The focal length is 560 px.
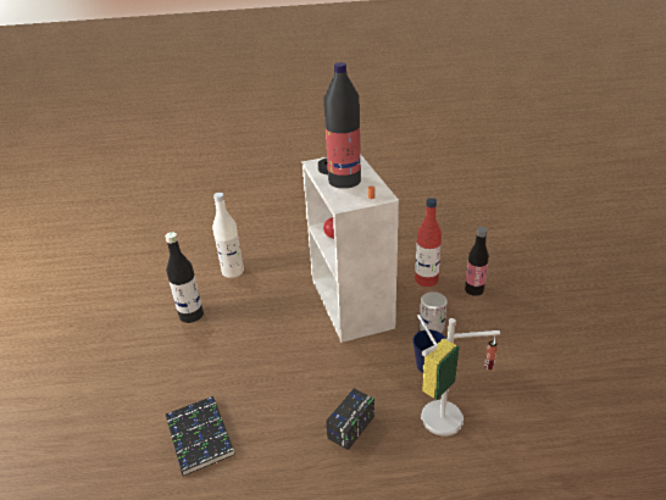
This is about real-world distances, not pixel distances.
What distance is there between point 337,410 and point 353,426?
0.189 feet

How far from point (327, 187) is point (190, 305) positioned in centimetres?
57.0

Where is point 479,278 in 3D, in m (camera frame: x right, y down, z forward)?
(0.453, 0.088, 1.716)

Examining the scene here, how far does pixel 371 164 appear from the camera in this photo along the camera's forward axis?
253.8cm

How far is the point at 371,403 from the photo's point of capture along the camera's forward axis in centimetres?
134.8

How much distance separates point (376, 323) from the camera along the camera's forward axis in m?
1.62

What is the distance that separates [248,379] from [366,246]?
0.49 metres

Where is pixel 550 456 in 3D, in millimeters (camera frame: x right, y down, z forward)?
(502, 477, 1282)

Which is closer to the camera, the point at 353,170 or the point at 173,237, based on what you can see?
the point at 353,170

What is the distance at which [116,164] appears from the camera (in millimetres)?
2664

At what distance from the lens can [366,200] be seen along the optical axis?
4.625 ft

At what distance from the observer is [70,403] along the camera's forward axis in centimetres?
147.7

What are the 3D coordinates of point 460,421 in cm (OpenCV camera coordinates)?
(31.1, 41.8, 135.6)

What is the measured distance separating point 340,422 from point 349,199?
0.55m

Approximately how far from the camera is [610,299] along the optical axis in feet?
5.62

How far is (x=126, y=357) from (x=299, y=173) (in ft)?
3.90

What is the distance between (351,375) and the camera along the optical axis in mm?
1512

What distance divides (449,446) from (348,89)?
883mm

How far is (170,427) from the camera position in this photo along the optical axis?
54.22 inches
